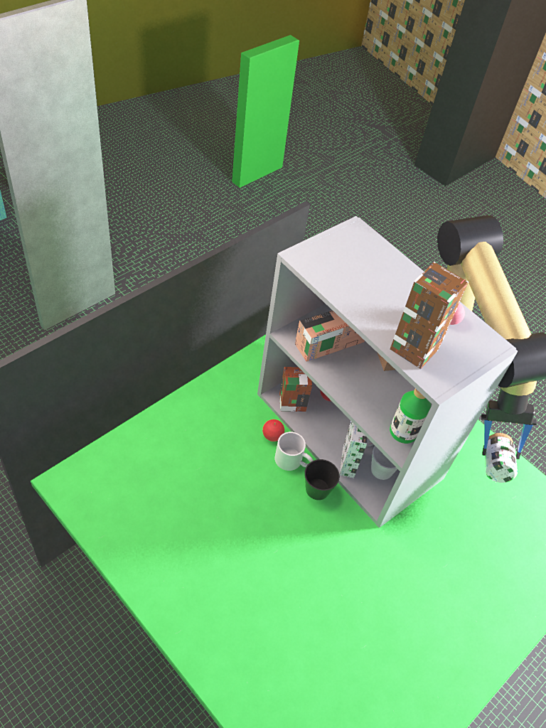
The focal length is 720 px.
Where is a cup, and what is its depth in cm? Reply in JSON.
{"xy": [320, 478], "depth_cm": 188.5}
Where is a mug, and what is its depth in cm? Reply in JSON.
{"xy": [291, 451], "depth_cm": 193.1}
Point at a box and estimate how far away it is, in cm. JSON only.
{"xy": [294, 389], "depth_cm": 192.1}
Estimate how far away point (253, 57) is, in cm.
332.2
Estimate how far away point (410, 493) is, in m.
1.785
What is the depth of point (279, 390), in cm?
204.1
